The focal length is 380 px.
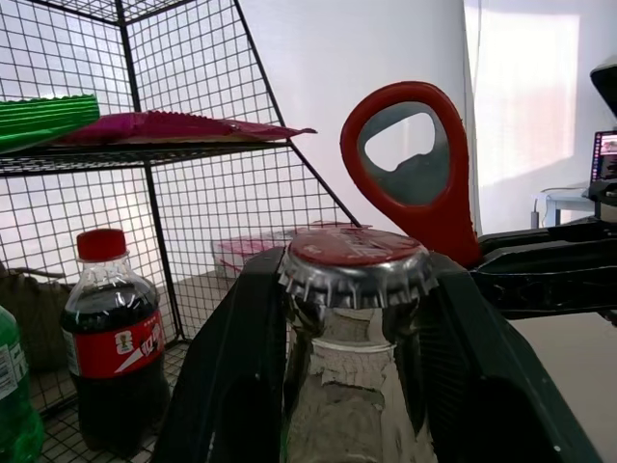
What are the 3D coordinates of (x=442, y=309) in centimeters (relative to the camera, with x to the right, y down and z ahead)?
(2.5, 1.5, 7.2)

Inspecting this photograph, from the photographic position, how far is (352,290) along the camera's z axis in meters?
0.068

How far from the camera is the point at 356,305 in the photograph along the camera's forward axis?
6.8 centimetres

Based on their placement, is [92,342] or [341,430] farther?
[92,342]

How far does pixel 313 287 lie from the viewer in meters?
0.070

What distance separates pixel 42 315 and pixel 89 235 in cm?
16.7

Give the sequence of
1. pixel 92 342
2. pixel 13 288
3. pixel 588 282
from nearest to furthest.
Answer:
pixel 588 282 → pixel 92 342 → pixel 13 288

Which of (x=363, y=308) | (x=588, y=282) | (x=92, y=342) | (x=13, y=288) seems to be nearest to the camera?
(x=363, y=308)

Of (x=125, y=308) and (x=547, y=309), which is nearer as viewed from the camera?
(x=547, y=309)

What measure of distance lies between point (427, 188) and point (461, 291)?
0.067 metres

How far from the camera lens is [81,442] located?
0.889 ft

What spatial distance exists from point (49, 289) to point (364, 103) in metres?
0.366

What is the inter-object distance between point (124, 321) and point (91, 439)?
89mm

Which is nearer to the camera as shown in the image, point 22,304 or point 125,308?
point 125,308

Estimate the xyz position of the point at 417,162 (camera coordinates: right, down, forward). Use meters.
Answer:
(0.039, -0.024, 0.134)

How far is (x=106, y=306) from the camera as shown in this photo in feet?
0.786

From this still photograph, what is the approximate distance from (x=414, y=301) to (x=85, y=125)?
5.71 inches

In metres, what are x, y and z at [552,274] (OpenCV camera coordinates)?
(0.082, 0.015, 0.126)

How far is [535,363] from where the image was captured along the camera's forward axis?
6.2 centimetres

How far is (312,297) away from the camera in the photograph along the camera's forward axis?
7.0cm

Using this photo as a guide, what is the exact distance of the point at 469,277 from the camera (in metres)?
0.076

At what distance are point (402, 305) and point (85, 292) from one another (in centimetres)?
23.4

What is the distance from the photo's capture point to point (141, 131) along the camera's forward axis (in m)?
0.166
